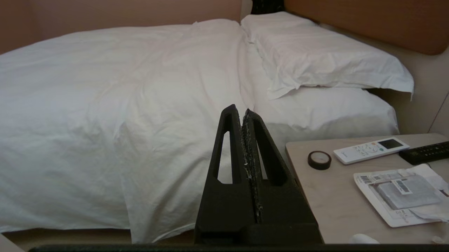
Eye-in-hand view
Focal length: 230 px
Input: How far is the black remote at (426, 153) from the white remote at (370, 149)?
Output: 12.7 cm
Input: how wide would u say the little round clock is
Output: 5.5 cm
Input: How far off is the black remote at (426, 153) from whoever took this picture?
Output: 56.9 cm
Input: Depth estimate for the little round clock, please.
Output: 56.9 cm
